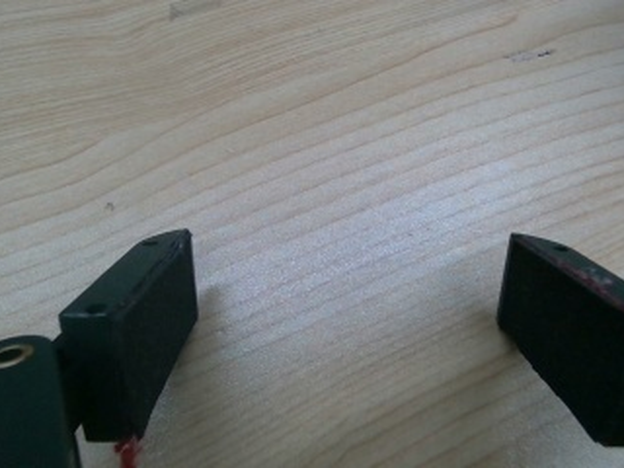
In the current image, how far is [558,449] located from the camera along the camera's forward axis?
3.63 inches

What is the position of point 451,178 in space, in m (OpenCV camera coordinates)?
(0.042, -0.017, 0.127)

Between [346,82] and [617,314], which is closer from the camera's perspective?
[617,314]

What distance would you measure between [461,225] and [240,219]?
62 millimetres

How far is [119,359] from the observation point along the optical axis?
0.06 meters

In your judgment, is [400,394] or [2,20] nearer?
[400,394]

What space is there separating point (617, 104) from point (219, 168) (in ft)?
0.44

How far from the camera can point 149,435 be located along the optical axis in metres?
0.09

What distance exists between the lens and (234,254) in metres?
0.11

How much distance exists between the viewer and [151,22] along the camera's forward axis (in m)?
0.16

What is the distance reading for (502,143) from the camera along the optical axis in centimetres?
13.3

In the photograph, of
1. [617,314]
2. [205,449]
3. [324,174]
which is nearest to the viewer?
[617,314]

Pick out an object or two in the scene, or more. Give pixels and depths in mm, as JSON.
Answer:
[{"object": "wood grain", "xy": [353, 293], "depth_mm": 109}]

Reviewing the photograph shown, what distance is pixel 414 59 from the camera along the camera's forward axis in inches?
5.94

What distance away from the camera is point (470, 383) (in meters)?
0.10

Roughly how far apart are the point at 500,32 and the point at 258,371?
0.488 feet

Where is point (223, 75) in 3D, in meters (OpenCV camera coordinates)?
(-0.031, -0.055, 0.146)

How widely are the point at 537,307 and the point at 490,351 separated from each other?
26mm
